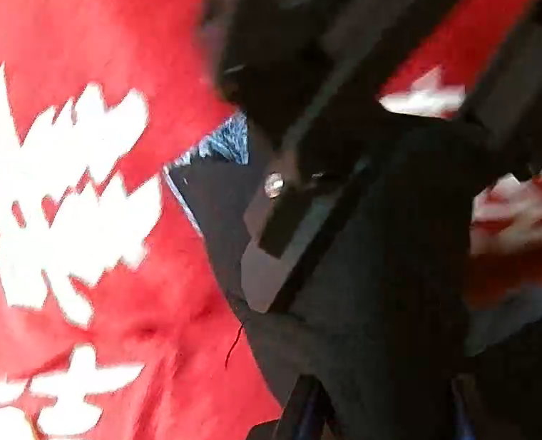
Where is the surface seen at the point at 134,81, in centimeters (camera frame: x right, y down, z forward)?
(-9.7, -9.4, 28.2)

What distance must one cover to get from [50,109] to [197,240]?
154 millimetres

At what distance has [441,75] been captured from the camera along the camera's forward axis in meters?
0.257

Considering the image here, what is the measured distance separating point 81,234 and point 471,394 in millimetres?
306

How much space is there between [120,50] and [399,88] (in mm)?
190

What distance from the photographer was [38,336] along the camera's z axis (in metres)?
0.379

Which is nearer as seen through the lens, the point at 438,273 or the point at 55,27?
the point at 438,273

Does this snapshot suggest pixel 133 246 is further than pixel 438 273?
Yes

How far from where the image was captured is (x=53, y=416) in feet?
1.291

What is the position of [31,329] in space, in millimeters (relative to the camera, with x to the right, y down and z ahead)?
(-239, 94, 375)

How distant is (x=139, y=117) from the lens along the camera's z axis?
11.40 inches

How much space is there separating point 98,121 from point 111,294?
13.9cm

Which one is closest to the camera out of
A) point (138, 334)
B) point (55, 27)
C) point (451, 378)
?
point (451, 378)

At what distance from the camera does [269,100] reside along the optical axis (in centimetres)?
8.8

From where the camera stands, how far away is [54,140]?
0.995ft

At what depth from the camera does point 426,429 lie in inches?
3.78

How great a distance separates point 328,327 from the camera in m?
0.109
